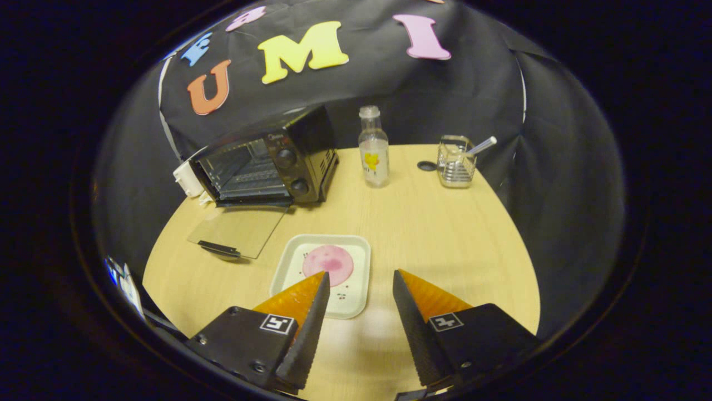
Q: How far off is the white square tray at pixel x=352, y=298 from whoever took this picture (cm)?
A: It's about 21.9 cm away.
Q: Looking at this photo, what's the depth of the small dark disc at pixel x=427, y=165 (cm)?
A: 44.3 cm or so.
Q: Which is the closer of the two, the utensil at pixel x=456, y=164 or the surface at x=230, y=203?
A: The nearer one is the utensil at pixel x=456, y=164.
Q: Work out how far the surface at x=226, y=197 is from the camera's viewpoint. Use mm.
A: 408 mm, roughly.
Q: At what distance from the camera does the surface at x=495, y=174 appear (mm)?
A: It's roughly 715 mm from the lens.
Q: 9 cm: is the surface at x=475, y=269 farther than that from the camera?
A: yep
